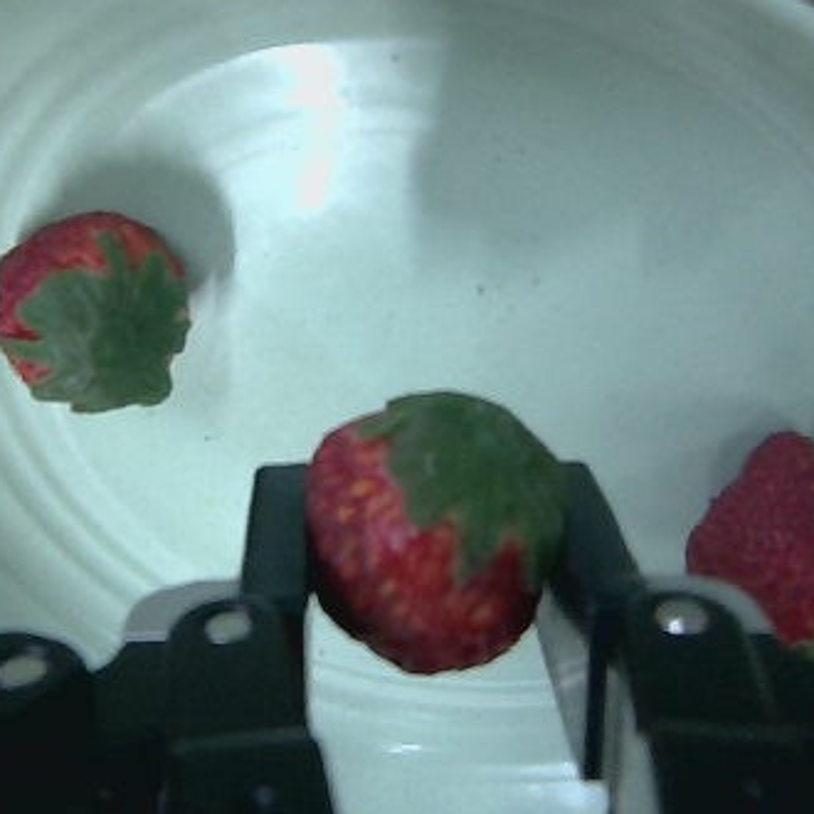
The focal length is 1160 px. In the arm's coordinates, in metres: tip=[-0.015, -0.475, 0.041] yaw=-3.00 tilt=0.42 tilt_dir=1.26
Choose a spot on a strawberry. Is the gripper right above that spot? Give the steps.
Strawberry: at (435, 497)
Going straight down, the gripper lands at: (460, 355)
Offset right in the image: about 0.004 m
Offset up in the image: about 0.027 m (measured in the arm's xy plane; from this camera angle, the point appears below the landing spot)
Image right, in the arm's axes = (cos(yaw), sin(yaw)) = (cos(-3.00), sin(-3.00)) = (-0.990, -0.141)
Image up, in the arm's axes = (-sin(yaw), cos(yaw)) = (0.141, -0.990)
Move = offset right * image right + offset up * image up = 0.004 * (-0.990, -0.141) + 0.027 * (0.141, -0.990) = (0.000, -0.027) m
Target = tip + move = (-0.015, -0.475) + (0.000, -0.027) = (-0.015, -0.502) m
Distance to move = sqrt(0.000^2 + (-0.027)^2) = 0.027 m
Lined up (within 0.02 m)? 0.027 >= 0.02, so no
